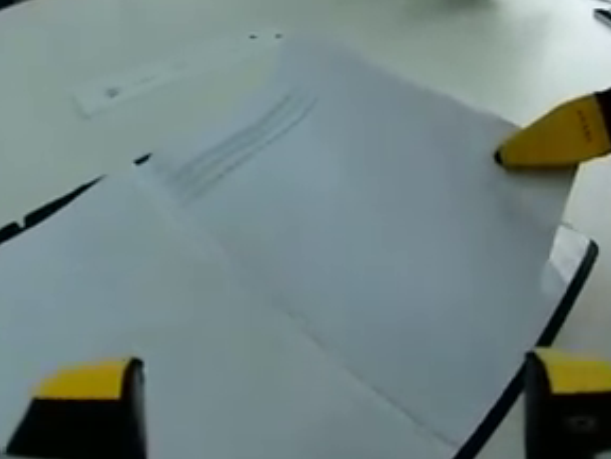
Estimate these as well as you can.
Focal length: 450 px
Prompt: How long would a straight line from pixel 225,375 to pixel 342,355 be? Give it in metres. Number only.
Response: 0.061

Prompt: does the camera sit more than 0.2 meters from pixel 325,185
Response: Yes

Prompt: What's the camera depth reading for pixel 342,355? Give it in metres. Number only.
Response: 0.229

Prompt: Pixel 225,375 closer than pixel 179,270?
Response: Yes

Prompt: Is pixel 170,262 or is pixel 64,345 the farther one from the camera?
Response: pixel 170,262

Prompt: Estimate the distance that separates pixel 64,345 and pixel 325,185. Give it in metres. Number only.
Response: 0.206

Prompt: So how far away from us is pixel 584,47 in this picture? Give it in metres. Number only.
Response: 0.585

